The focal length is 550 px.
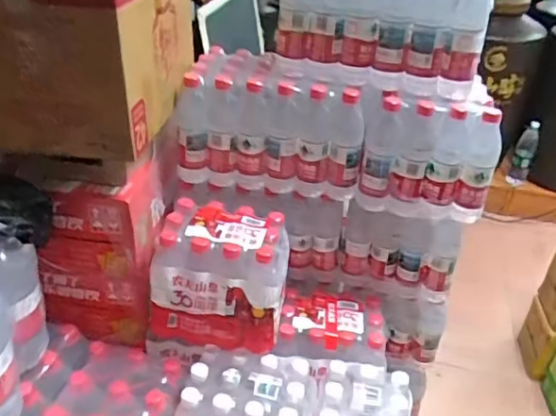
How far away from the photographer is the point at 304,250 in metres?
1.215

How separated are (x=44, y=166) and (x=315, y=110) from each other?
524 mm

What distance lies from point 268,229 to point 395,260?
0.318 metres

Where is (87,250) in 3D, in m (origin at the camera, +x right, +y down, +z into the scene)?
(-0.370, 0.082, 1.070)

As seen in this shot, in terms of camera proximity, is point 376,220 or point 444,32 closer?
point 444,32

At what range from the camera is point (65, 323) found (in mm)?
1190

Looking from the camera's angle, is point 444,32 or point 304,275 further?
point 304,275

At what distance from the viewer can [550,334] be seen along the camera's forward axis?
1823 mm

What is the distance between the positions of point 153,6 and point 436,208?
631 millimetres

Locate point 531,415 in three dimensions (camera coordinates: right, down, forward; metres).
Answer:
(0.904, 0.739, 1.964)

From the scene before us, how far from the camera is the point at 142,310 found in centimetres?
117.5

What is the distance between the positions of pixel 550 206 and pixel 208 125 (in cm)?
205.8

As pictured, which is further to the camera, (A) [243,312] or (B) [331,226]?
(B) [331,226]

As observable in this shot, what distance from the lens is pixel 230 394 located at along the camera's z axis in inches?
40.34

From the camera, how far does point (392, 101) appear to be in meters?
1.006

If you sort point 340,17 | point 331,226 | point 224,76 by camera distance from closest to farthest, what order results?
point 340,17, point 224,76, point 331,226

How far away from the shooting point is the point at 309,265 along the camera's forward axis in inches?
48.25

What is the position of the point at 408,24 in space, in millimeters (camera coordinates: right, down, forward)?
(221, -311, 936)

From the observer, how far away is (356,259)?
3.954 feet

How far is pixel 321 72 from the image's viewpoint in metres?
1.046

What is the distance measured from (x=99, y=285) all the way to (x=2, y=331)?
0.264 meters

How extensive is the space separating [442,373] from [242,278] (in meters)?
1.219

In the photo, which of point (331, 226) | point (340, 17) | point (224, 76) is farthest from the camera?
point (331, 226)
